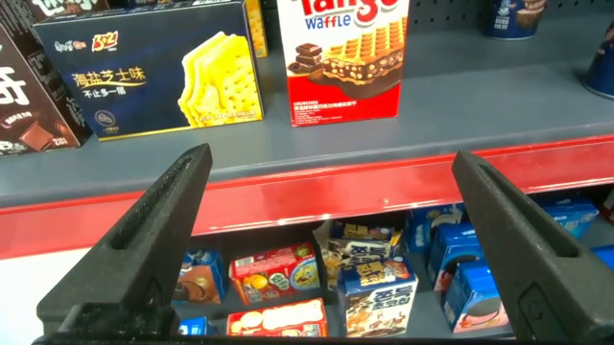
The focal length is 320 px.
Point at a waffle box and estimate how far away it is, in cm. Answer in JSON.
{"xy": [343, 34], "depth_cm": 24.1}
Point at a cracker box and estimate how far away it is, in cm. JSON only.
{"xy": [295, 319], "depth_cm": 50.3}
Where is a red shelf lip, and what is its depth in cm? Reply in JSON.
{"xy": [305, 195], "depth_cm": 25.1}
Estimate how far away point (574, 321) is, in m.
0.07
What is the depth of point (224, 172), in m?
0.25
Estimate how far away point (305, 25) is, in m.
0.23
